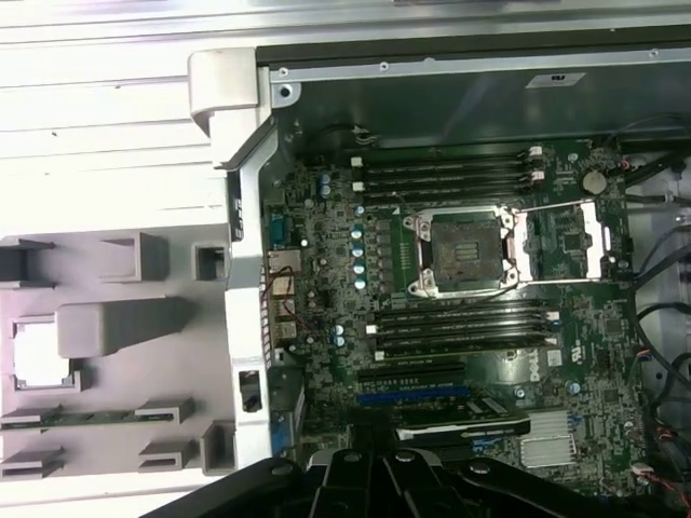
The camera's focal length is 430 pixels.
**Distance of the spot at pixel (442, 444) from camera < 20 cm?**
No

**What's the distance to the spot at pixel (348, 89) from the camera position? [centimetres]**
23.1

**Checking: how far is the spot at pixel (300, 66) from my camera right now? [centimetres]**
21.3

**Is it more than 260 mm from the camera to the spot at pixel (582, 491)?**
Yes

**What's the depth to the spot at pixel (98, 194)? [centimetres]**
37.4

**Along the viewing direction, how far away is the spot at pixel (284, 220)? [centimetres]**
35.9

